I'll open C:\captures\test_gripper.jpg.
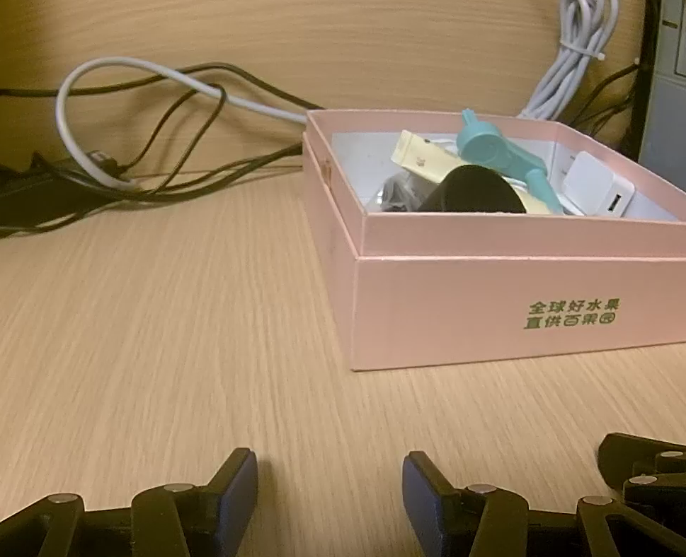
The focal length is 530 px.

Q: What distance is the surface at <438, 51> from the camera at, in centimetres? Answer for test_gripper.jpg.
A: 42
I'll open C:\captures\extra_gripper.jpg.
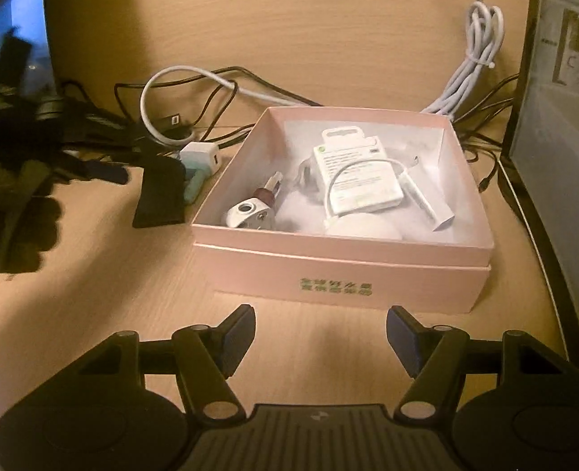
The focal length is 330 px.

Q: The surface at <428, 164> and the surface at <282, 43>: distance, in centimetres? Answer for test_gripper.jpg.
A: 21
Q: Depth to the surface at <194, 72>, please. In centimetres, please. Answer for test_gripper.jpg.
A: 39
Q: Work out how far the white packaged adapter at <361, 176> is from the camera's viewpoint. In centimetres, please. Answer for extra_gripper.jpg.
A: 29
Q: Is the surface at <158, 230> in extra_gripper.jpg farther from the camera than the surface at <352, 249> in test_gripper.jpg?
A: Yes
